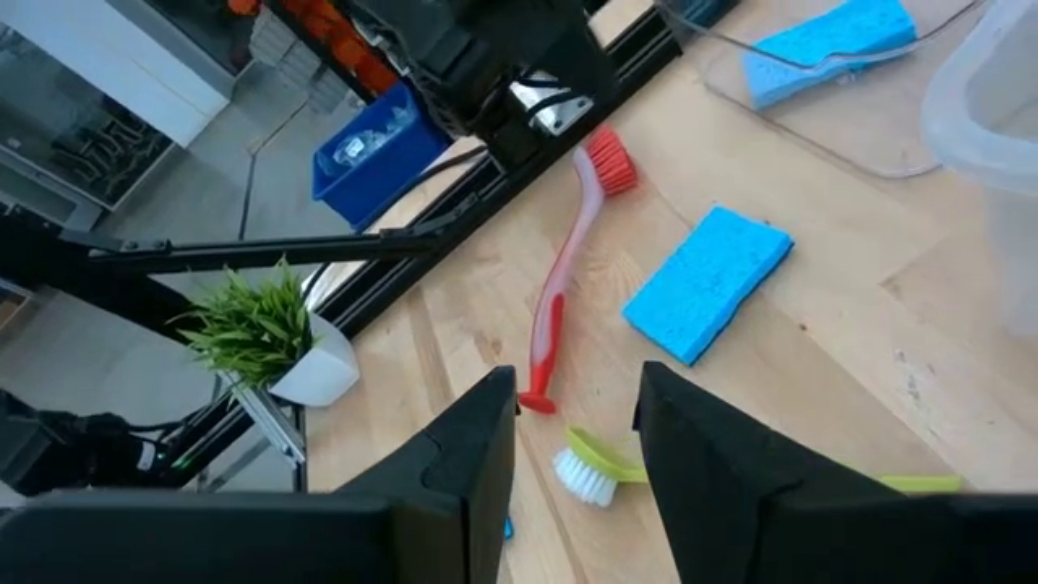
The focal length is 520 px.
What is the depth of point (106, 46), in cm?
402.4
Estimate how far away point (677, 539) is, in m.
0.085
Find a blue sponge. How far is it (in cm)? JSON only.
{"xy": [678, 310], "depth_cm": 34.2}
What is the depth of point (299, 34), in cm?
215.2
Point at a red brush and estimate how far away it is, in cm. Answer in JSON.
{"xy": [607, 171], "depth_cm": 44.3}
